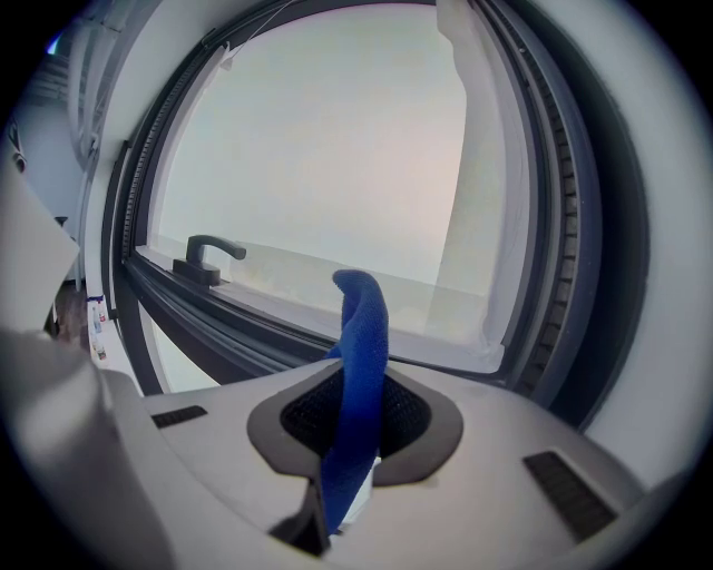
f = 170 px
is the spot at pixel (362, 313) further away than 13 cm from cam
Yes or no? No.
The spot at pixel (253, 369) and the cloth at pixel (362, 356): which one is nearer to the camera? The cloth at pixel (362, 356).
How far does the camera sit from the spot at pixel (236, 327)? Approximately 13 cm.
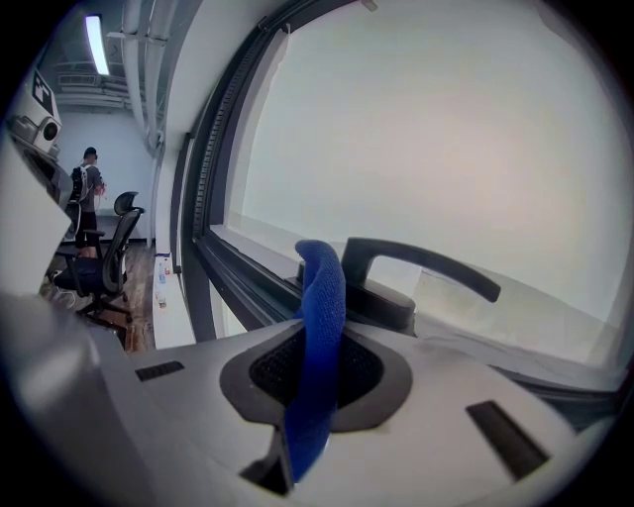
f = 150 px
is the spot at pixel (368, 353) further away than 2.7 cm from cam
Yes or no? Yes.
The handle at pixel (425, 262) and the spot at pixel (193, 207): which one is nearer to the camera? The handle at pixel (425, 262).
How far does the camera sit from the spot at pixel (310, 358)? Approximately 8 cm.
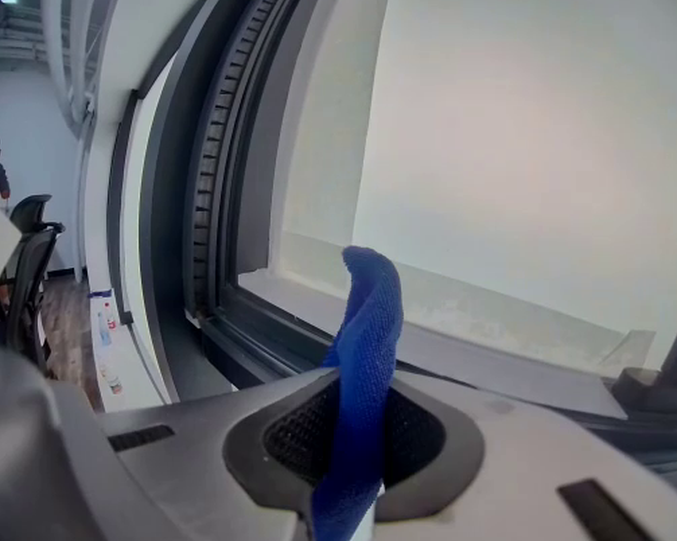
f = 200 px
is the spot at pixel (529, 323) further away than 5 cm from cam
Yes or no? Yes.
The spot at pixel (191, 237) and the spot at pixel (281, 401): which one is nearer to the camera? The spot at pixel (281, 401).
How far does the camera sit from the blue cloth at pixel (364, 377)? Approximately 8 cm.
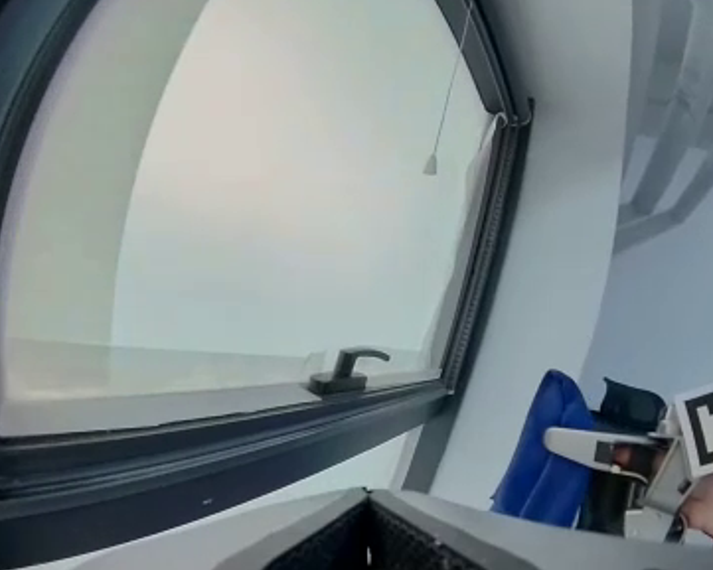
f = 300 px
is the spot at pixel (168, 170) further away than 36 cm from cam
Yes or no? No.
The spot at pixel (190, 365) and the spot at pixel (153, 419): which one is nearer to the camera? The spot at pixel (153, 419).
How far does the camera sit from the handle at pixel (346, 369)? Approximately 42 cm.
